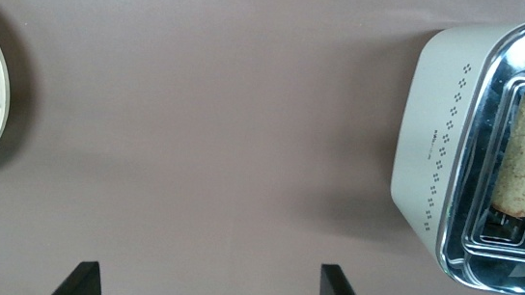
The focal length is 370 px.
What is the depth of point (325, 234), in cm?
53.9
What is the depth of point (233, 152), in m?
0.523
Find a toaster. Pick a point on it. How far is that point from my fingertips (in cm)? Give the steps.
Where the fingertips would meet: at (214, 272), depth ≈ 16.4 cm
Toaster: at (455, 150), depth ≈ 33.2 cm
Ahead = object depth - fingertip depth = 33.2 - 16.4 = 16.8 cm
Right of the fingertips ≈ 20.4 cm
Down from the fingertips ≈ -4.7 cm
Straight-line distance = √(ahead² + right² + down²) = √(16.8² + 20.4² + (-4.7)²) = 26.8 cm
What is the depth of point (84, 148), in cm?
54.5
